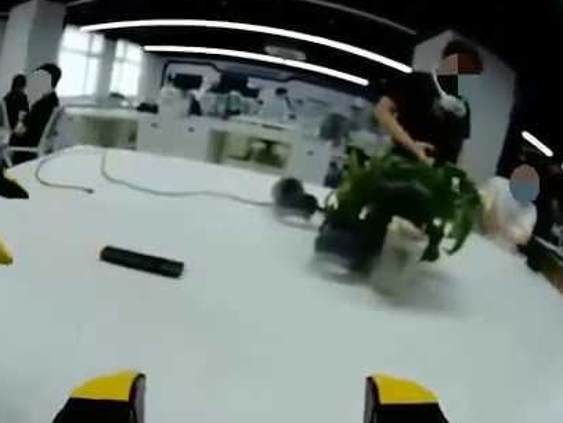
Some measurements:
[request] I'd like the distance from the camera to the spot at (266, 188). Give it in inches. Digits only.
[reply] 40
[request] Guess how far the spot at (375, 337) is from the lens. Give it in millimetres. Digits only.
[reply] 404
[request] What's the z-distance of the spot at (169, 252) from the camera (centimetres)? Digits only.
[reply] 50
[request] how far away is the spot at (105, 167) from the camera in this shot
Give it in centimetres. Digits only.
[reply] 88
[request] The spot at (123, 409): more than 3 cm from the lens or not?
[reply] yes
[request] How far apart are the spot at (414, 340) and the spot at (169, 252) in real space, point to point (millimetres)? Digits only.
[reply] 453
